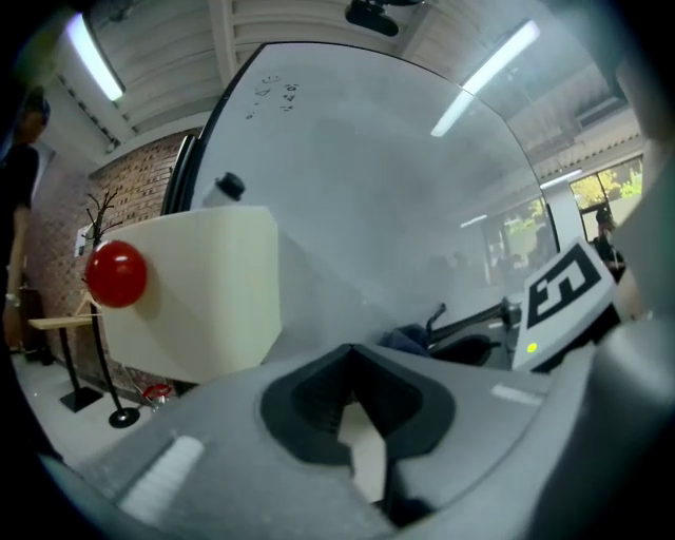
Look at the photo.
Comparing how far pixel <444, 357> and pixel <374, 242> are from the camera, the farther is pixel <374, 242>.
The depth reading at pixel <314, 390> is 0.070 metres.
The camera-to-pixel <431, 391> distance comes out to 0.050 metres.
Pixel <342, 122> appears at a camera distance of 0.197 metres.
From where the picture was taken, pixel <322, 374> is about 0.075 metres away.
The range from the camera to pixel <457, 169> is 0.260 metres.
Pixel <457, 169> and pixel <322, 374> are 0.410 metres apart.
